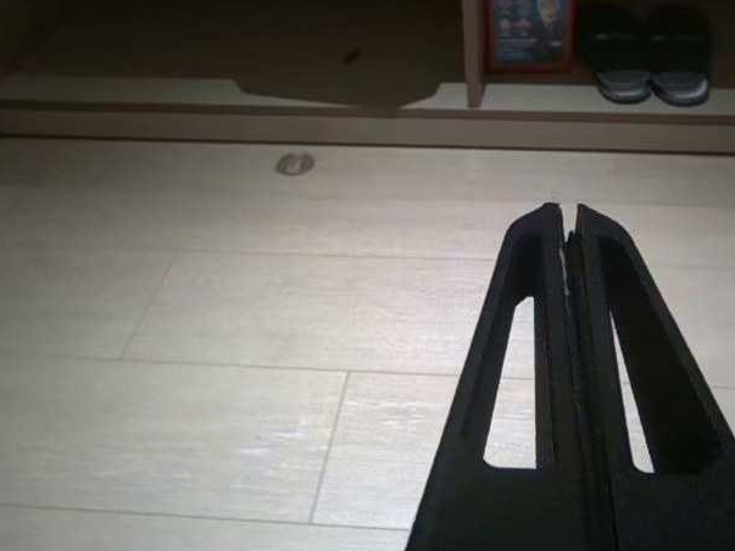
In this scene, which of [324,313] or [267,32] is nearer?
[324,313]

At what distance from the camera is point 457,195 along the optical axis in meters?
1.160

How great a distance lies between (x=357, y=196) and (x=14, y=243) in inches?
19.15

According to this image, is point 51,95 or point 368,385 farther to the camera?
point 51,95

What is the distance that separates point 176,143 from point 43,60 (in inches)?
11.38

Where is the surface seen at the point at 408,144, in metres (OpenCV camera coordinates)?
(0.069, -0.207, 1.251)

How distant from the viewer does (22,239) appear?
1211 millimetres

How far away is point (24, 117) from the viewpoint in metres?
1.364

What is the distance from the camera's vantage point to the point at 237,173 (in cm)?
126.0

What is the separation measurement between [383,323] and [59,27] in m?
0.901

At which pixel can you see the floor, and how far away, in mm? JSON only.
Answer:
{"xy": [78, 329], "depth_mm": 1070}

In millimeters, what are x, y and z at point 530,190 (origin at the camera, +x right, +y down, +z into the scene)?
(242, -126, 1143)

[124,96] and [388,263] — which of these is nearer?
[388,263]

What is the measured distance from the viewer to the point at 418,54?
131.7 centimetres

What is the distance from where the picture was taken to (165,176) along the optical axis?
1.276 meters

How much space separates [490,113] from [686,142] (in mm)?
302

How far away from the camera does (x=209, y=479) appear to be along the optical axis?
0.884 m

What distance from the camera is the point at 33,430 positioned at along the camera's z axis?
96.8 cm
